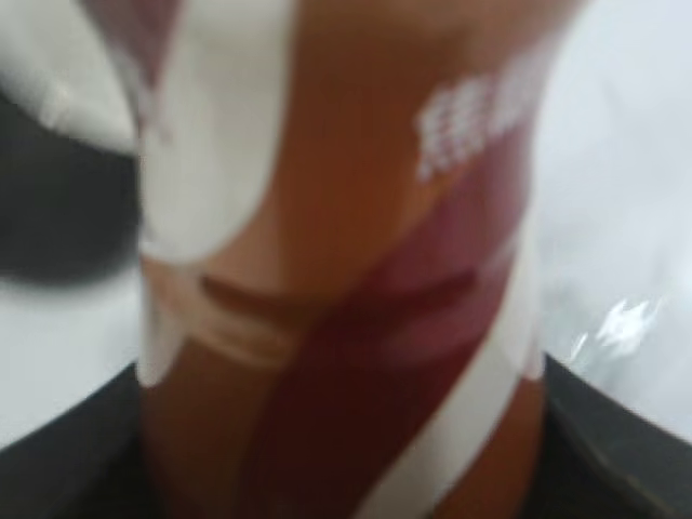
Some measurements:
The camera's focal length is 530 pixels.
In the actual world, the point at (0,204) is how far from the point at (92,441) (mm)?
129 millimetres
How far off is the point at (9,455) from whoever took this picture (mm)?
68 millimetres
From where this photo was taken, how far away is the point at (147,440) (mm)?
73 millimetres
